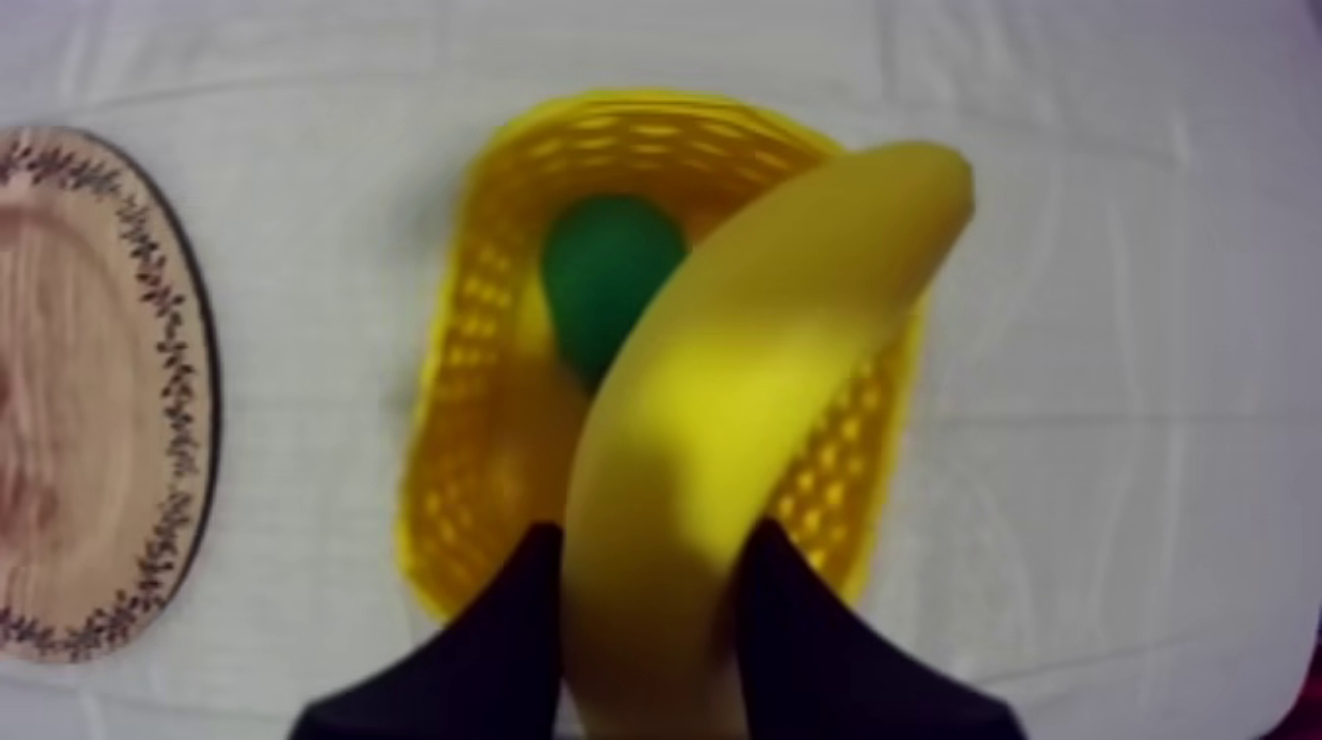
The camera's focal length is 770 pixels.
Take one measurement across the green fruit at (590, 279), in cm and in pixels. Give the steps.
Physical size ≈ 7.5 cm
Edge pixels: (553, 336), (645, 199)
Size in pixels = sqrt((645 - 553)^2 + (336 - 199)^2) = 165 px
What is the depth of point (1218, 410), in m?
0.43
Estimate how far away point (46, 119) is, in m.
0.31
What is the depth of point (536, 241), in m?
0.33
